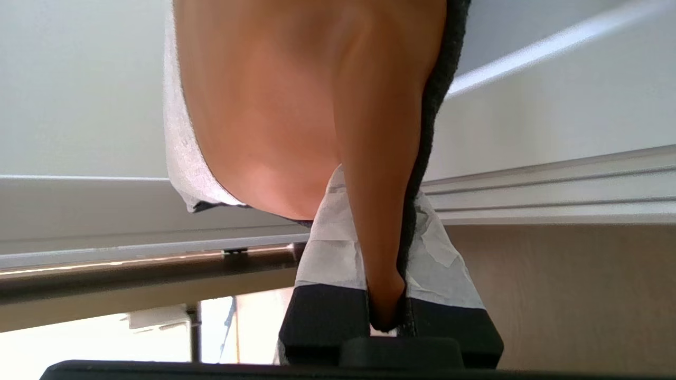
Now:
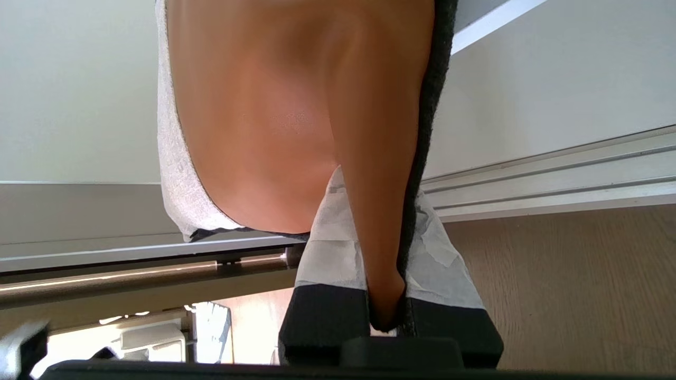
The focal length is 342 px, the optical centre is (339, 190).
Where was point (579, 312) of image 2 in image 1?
[602, 328]
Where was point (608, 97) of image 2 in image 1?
[653, 102]
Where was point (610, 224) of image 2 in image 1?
[643, 238]
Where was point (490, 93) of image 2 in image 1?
[518, 92]
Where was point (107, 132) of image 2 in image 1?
[111, 125]
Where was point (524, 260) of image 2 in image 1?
[544, 269]
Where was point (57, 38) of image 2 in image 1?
[58, 23]
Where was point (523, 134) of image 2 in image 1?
[553, 138]
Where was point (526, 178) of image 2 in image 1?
[553, 185]
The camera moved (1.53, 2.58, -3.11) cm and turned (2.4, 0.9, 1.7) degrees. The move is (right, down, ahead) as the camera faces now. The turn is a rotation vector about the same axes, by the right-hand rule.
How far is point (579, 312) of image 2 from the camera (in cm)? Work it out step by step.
In image 1: (602, 328)
Lens distortion: small
Corrected for the turn = (602, 328) rotated by (-2.4, -0.9, -1.7) degrees = (602, 335)
Shift in x = 602 − 579 = 23 px
Pixels from centre = 602 − 339 = 263 px
Depth = (focal length × move right − pixels from centre × move ahead) / shift = (342 × 1.53 − 263 × (-3.11)) / 23 = (523.26 − (-817.93)) / 23 = 1341.19 / 23 = 58.3 cm
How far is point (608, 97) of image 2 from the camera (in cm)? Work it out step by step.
In image 1: (653, 102)
Lens distortion: small
Corrected for the turn = (653, 102) rotated by (-2.4, -0.9, -1.7) degrees = (638, 109)
Shift in x = 638 − 608 = 30 px
Pixels from centre = 638 − 339 = 299 px
Depth = (focal length × move right − pixels from centre × move ahead) / shift = (342 × 1.53 − 299 × (-3.11)) / 30 = (523.26 − (-929.89)) / 30 = 1453.15 / 30 = 48.4 cm
